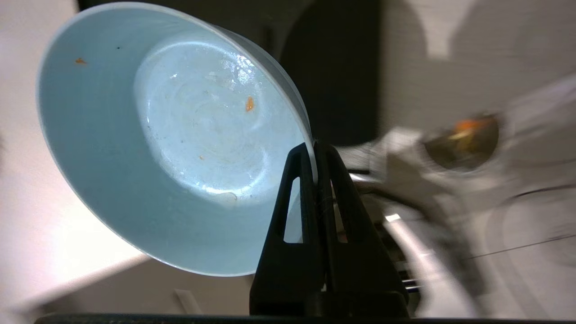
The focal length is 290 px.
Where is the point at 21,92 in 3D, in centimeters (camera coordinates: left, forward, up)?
(43.6, 46.9, 11.9)

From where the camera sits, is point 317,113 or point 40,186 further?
point 40,186

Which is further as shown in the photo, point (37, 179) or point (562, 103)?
point (37, 179)

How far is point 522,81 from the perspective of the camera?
0.212 meters

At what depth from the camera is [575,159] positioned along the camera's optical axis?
0.697 ft

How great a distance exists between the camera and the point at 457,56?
0.225 m

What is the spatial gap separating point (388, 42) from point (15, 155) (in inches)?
25.27

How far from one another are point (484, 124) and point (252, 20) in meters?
0.228

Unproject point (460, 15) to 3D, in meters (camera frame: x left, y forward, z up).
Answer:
(-0.132, 0.218, 0.115)

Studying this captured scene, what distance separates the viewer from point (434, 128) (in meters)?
0.242

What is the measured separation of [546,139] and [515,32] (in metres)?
0.083

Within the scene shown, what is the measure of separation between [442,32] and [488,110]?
0.233ft

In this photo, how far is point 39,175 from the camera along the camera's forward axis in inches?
19.43

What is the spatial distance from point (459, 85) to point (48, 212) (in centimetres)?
64.2

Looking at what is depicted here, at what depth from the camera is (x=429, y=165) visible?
0.261 meters

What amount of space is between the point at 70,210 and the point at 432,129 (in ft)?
1.793

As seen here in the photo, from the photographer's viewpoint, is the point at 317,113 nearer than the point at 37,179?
Yes

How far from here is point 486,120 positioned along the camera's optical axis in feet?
0.745

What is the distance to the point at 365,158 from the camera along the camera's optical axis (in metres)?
0.271

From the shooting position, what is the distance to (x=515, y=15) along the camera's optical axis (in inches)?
8.09

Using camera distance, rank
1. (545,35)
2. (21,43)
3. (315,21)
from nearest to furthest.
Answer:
1. (545,35)
2. (315,21)
3. (21,43)

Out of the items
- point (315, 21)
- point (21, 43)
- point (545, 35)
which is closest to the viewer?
point (545, 35)

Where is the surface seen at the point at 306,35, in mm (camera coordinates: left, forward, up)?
(-16, 267, 120)
